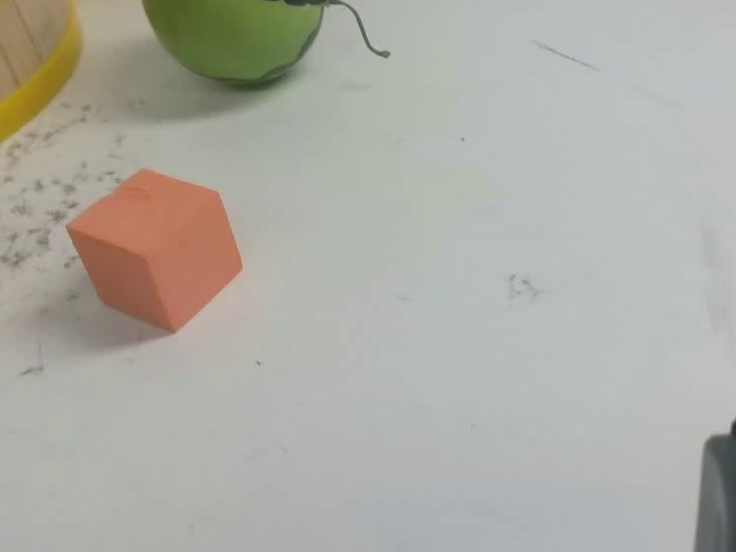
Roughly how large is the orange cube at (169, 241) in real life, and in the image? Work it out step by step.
Real span ≈ 5.3 cm
Edge pixels: (98, 294), (222, 203)
Span in pixels = √((222 - 98)² + (294 - 203)²) = 154 px
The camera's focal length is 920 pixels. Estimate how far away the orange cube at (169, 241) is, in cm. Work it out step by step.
Distance = focal length · real span / span in pixels = 920 · 5.3 / 154 = 31.7 cm
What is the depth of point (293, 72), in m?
0.427
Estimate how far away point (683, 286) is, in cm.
30.8
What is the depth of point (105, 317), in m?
0.319
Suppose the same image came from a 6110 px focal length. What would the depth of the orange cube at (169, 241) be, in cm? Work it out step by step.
Distance = focal length · real span / span in pixels = 6110 · 5.3 / 154 = 210.3 cm
